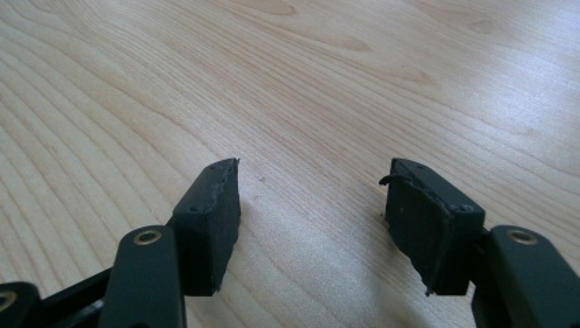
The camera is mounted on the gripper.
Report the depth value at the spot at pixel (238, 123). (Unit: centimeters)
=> 13.1 centimeters
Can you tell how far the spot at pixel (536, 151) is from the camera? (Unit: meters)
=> 0.123 meters
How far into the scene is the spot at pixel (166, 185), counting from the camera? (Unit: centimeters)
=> 11.6 centimeters
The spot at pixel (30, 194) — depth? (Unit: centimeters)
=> 11.3 centimeters
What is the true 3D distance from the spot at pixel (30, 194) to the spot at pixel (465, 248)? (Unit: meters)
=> 0.147 meters
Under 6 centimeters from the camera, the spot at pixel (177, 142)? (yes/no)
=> no
